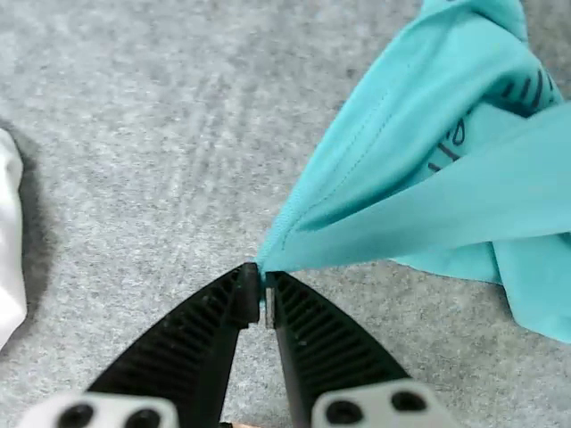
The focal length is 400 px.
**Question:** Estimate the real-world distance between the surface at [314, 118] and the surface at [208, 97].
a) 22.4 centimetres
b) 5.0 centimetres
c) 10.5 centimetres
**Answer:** b) 5.0 centimetres

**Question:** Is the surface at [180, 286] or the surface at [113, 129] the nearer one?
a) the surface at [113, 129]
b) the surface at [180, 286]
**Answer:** a) the surface at [113, 129]

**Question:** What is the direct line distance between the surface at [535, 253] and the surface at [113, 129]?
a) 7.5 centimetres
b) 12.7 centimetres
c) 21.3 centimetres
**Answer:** c) 21.3 centimetres

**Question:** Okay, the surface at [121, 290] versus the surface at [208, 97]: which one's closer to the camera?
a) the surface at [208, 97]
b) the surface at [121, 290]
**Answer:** a) the surface at [208, 97]

